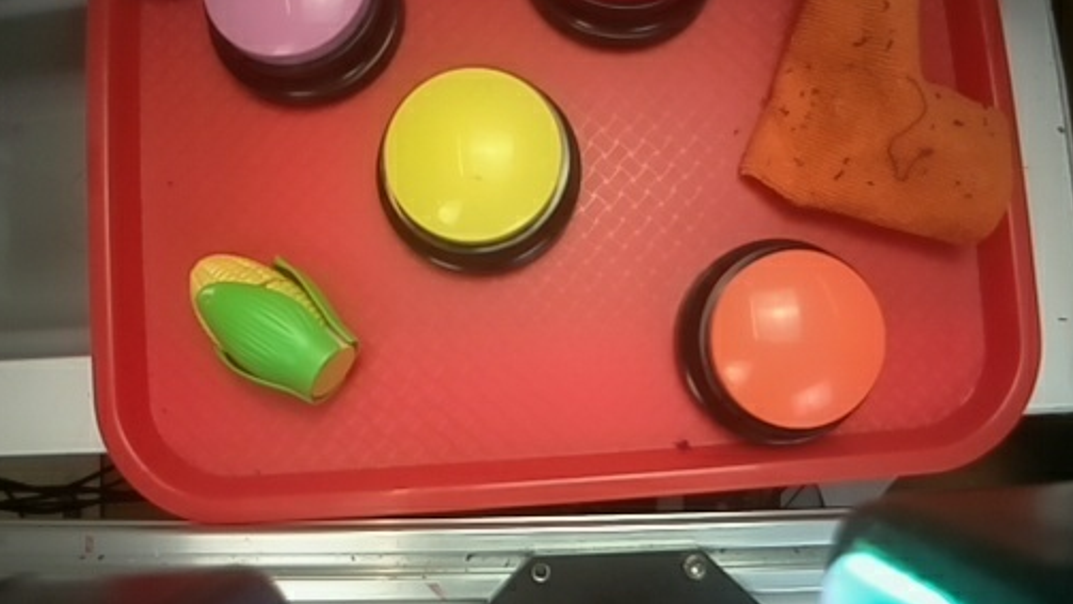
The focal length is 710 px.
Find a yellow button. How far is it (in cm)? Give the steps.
Position in the image: (476, 148)
Endpoints: (382, 157), (568, 157)
Size in pixels = 568 - 382 = 186 px
Actual size ~ 7.2 cm
Distance from the camera = focal length * actual size / size in pixels = 710 * 7.2 / 186 = 27.5 cm
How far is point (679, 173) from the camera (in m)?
0.306
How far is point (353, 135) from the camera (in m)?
0.304
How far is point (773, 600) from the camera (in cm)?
29.1
